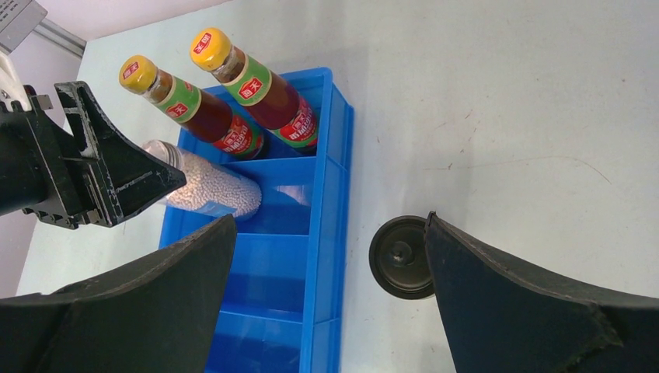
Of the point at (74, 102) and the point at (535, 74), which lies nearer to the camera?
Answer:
the point at (74, 102)
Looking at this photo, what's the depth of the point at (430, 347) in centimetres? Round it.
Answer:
approximately 32 centimetres
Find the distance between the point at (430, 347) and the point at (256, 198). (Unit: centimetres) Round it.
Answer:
approximately 26 centimetres
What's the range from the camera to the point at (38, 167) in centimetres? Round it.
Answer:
approximately 21 centimetres
